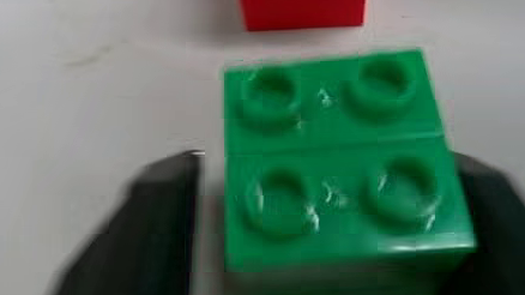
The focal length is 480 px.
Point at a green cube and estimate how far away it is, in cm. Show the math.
Pixel: (347, 209)
Edge pixels: (226, 194), (455, 171)
Apparent size = sqrt((455 - 226)^2 + (194 - 171)^2) = 230 px
True size ≈ 3.6 cm
Distance = focal length * true size / apparent size = 480 * 3.6 / 230 = 7.5 cm
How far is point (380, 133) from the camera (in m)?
0.073
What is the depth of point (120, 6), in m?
0.134
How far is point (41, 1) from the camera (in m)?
0.138
